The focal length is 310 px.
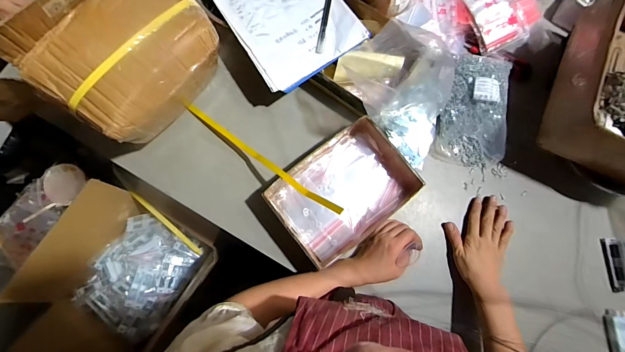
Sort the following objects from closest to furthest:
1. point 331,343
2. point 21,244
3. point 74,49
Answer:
point 331,343
point 74,49
point 21,244

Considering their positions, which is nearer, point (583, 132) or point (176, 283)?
point (583, 132)

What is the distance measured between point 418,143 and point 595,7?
1.325ft

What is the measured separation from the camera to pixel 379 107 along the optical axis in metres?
0.59

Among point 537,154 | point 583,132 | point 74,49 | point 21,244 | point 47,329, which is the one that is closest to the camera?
point 74,49

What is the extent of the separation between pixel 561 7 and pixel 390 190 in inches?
23.12

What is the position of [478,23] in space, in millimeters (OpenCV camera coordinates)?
(350, -320, 659)

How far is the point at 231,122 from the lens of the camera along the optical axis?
67.5cm

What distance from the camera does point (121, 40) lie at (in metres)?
0.46

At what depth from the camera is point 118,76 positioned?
45.8 cm

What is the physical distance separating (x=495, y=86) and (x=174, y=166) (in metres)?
0.64

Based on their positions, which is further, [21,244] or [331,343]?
[21,244]

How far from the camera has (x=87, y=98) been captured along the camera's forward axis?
0.45 metres

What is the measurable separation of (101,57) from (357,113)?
0.43 m

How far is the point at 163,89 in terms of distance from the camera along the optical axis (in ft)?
1.59

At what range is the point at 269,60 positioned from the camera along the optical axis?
591mm

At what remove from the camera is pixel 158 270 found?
0.77 metres

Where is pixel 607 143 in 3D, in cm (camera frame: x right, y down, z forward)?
(47.1, -5.1, 50.1)

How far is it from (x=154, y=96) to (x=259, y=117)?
0.23 metres

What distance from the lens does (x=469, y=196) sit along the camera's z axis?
0.64 metres

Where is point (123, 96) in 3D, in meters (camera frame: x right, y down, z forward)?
(-0.280, -0.117, 0.464)

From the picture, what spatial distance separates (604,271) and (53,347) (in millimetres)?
1176

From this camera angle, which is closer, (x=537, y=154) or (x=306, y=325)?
(x=306, y=325)
